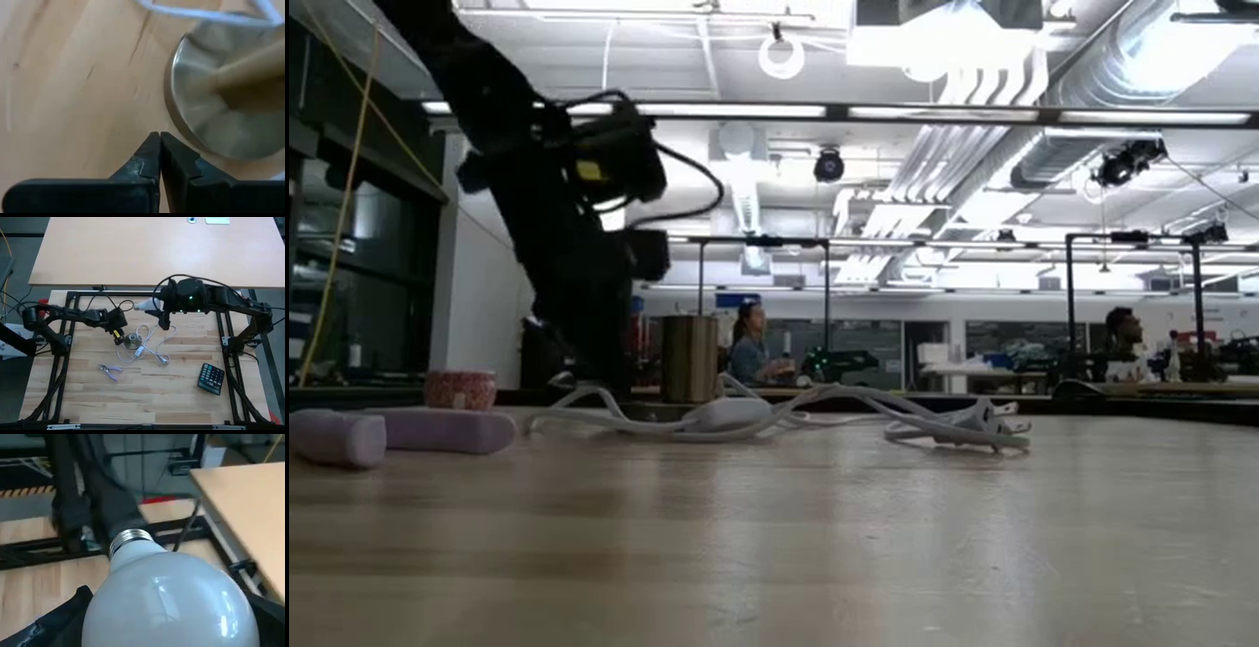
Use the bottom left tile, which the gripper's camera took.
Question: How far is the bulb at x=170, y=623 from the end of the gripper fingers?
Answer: About 3.6 centimeters.

